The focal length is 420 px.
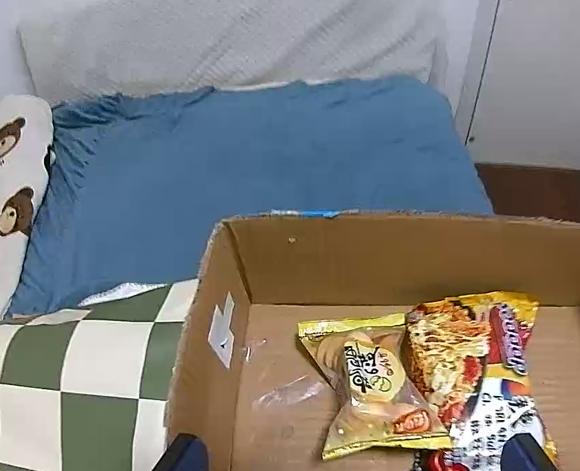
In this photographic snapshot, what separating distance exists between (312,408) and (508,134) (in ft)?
5.219

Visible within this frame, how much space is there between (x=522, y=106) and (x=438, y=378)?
1522mm

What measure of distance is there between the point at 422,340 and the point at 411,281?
4.6 cm

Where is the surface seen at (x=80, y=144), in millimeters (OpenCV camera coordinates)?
(-603, -281, 1102)

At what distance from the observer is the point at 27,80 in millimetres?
1165

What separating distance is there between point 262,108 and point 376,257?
947 mm

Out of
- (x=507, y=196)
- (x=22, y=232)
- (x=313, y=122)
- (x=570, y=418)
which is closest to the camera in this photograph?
(x=570, y=418)

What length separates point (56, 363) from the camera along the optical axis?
287mm

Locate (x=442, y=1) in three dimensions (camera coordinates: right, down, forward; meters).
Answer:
(0.432, -0.751, 1.119)

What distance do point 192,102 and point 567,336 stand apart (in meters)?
1.153

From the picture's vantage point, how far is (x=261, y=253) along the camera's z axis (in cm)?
28.9

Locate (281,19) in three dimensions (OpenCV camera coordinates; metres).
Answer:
(-0.045, -0.641, 1.141)

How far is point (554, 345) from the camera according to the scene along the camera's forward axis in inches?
10.59

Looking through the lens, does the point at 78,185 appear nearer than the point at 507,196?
Yes

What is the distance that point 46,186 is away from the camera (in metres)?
0.968

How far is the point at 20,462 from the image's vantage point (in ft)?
0.805

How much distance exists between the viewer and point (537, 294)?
0.942ft

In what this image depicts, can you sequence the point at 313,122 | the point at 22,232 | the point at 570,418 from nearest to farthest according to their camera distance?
the point at 570,418
the point at 22,232
the point at 313,122

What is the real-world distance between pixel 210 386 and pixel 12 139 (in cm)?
106.1

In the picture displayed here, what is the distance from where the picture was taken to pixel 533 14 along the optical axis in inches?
44.13

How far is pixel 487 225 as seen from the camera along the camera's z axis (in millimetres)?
251

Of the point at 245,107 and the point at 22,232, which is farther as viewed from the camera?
the point at 245,107
